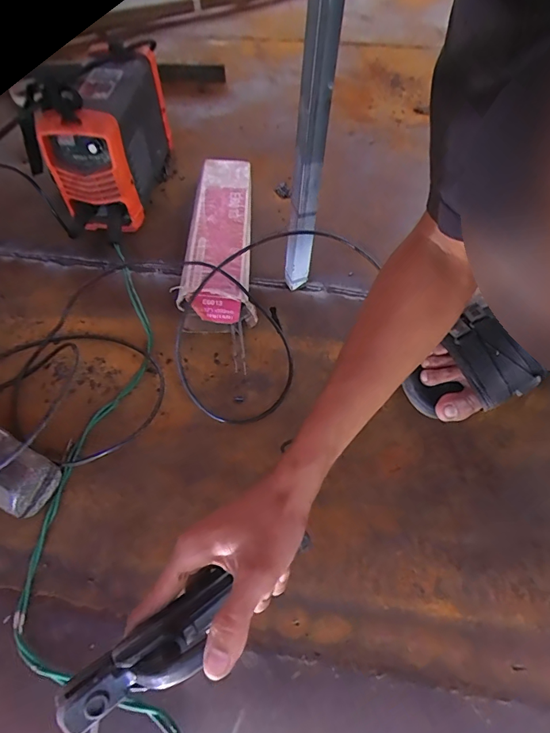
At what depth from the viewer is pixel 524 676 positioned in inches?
14.49

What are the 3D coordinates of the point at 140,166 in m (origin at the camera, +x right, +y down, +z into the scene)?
(-0.208, -0.309, 0.652)

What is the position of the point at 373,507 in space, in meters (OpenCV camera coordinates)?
(0.105, 0.151, 0.451)

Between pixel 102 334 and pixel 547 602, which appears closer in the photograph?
pixel 547 602

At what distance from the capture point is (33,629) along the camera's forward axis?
38.6 cm

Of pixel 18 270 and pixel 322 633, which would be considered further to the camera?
pixel 18 270

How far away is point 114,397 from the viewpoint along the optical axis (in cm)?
51.5

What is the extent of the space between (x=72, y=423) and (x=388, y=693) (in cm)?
42.4

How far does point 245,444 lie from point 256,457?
2.1 cm

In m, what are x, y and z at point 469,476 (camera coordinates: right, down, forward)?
(0.213, 0.120, 0.463)

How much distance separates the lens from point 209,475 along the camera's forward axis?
0.467 metres

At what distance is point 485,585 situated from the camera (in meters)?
0.405

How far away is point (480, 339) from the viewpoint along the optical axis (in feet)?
1.574

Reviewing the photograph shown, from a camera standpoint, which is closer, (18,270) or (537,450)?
(537,450)

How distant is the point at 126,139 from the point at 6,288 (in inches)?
10.81

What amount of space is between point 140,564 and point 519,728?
360 mm

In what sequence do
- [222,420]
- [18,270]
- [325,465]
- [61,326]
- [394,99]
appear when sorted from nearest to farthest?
[325,465]
[222,420]
[61,326]
[18,270]
[394,99]

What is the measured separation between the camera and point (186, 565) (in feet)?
0.963

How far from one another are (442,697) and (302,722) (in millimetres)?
122

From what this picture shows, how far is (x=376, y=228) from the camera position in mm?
692

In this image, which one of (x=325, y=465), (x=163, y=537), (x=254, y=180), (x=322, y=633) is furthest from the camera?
(x=254, y=180)

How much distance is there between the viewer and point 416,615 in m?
0.395

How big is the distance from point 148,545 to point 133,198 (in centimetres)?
49.5
